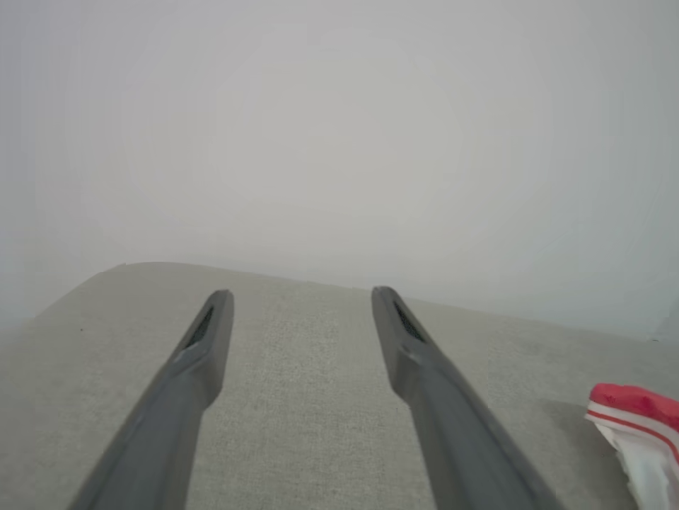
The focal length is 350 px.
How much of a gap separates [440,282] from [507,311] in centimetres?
15.3

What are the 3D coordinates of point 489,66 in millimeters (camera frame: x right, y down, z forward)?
(222, -280, 525)

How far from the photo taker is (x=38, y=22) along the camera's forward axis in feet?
1.51

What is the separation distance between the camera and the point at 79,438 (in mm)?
226

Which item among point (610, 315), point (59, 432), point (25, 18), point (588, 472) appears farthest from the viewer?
point (610, 315)

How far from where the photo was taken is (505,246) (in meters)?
0.65

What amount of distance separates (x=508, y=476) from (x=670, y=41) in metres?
0.76

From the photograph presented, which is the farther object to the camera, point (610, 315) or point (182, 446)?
point (610, 315)

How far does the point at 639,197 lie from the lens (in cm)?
62.8

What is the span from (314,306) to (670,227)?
67.6cm

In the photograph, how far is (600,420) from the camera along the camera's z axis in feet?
0.93

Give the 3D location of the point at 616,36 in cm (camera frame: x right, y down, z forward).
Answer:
(40.9, -32.3, 52.1)

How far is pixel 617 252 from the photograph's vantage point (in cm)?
67.1

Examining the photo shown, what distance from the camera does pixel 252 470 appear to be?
0.759ft

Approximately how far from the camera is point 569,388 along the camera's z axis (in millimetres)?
362

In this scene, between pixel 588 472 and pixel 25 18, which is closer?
pixel 588 472

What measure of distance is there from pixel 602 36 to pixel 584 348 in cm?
45.2

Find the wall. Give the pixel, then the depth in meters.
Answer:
(307, 127), 0.543 meters
